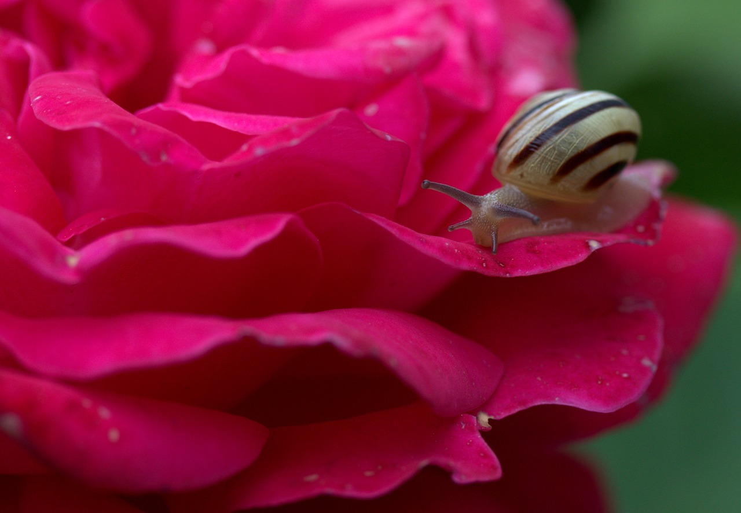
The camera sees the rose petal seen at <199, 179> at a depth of 4.4 inches.
